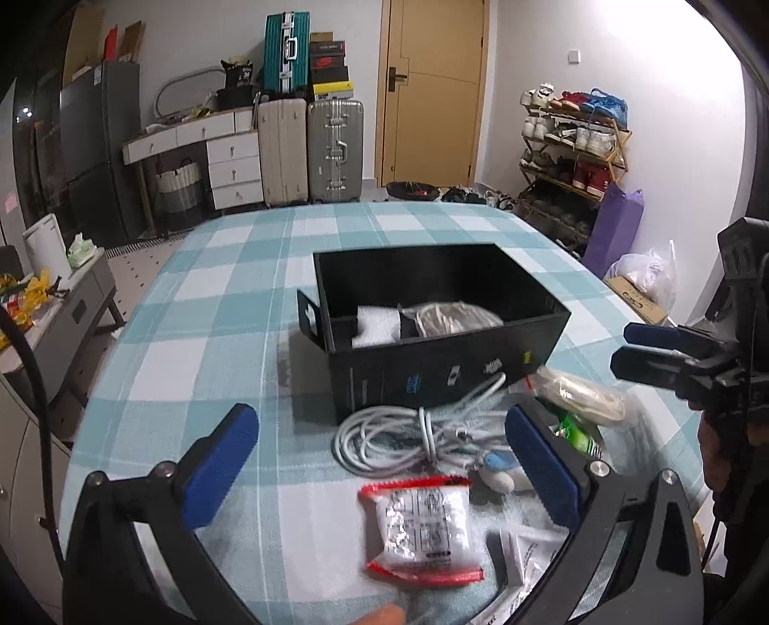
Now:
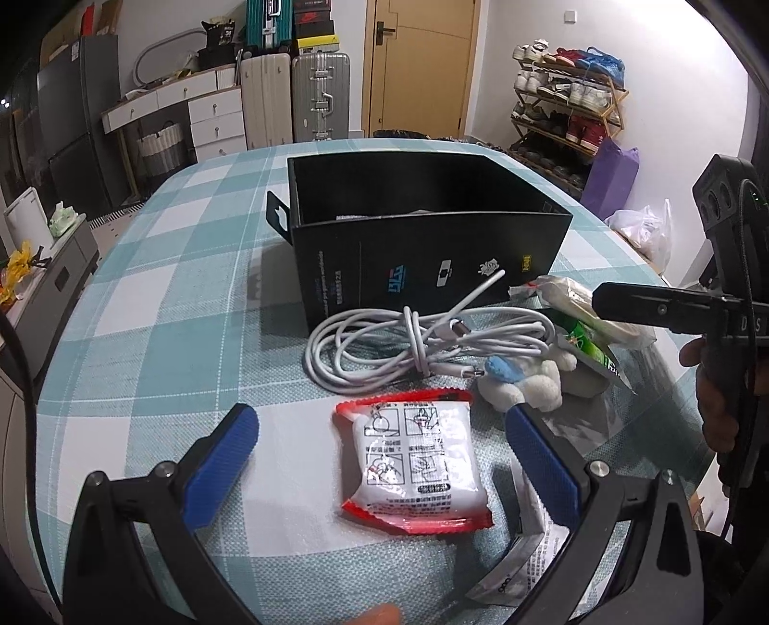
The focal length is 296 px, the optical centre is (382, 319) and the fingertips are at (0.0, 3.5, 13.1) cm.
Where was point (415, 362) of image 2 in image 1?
[427, 455]
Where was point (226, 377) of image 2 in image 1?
[265, 458]
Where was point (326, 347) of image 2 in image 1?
[352, 437]
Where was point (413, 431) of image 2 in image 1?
[424, 512]
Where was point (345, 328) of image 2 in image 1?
[369, 422]
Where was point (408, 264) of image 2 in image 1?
[423, 372]
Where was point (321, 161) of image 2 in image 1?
[345, 257]
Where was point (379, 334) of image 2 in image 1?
[398, 429]
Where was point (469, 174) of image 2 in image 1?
[480, 266]
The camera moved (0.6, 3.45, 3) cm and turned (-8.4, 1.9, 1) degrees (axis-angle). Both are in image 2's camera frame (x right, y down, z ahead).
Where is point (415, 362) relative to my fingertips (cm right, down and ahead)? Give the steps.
Match in image 1: (427, 455)
Lens distortion: too large to triangulate
Estimated depth ≈ 13.8 cm
Right of the camera = (x - centre x) · depth / focal length = (415 - 382) · 13.8 / 296 = 1.5 cm
Down from the camera = (y - centre y) · depth / focal length = (362 - 319) · 13.8 / 296 = 2.0 cm
Offset = (right, down, depth) - fingertips = (1.5, 2.0, 13.8) - (0.0, 3.5, 13.1) = (1.5, -1.5, 0.7) cm
Would closing now pinch that exact spot? maybe
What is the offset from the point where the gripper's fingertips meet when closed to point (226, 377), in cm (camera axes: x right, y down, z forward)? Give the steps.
Match in image 1: (265, 458)
Lens distortion: large, but it mostly cancels out here
With the camera's turn undone = (265, 458) rotated by (8.4, -1.9, -1) degrees = (262, 412)
Disparity in x = 262 - 226 = 36 px
Pixels from centre = 262 - 382 = -120 px
Depth = (focal length · move right - pixels from centre · move ahead) / disparity = (296 · 0.6 - (-120) · 3) / 36 = (177.6 - (-360)) / 36 = 537.6 / 36 = 14.9 cm
Right of the camera ≈ -8.9 cm
Down from the camera ≈ 3.3 cm
Offset = (right, down, depth) - fingertips = (-8.9, 3.3, 14.9) - (0.0, 3.5, 13.1) = (-8.9, -0.2, 1.8) cm
Would closing now pinch that exact spot? no
